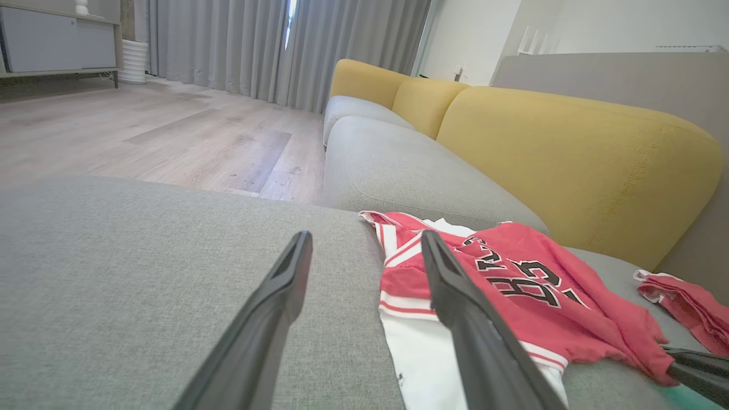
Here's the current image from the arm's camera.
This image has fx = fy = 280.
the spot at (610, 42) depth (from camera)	1262 mm
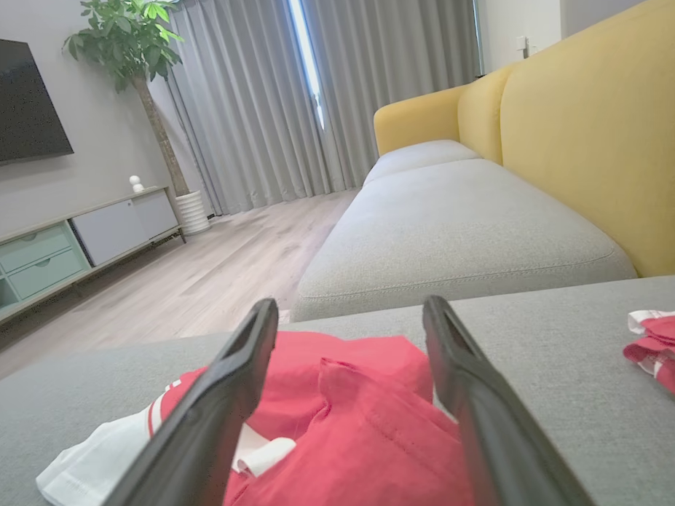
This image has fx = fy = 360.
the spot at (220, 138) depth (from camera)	3840 mm
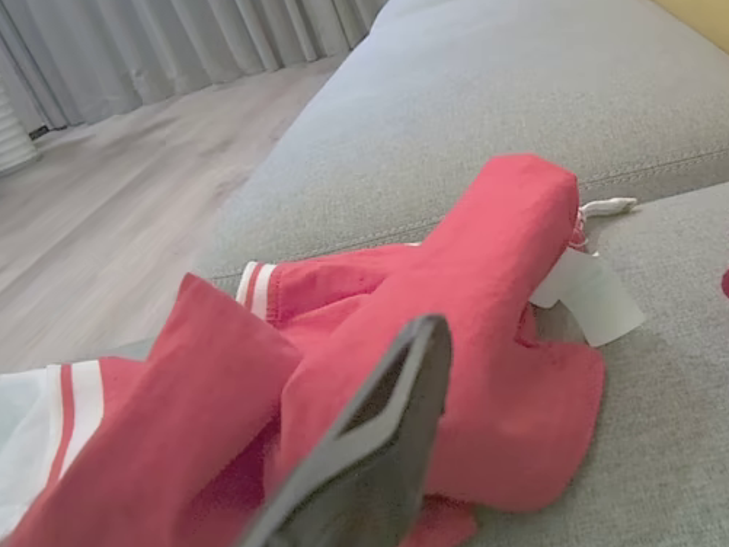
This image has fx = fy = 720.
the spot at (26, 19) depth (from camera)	3863 mm
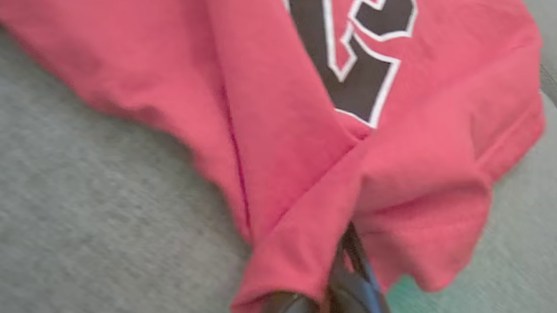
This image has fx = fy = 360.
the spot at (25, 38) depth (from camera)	95 mm
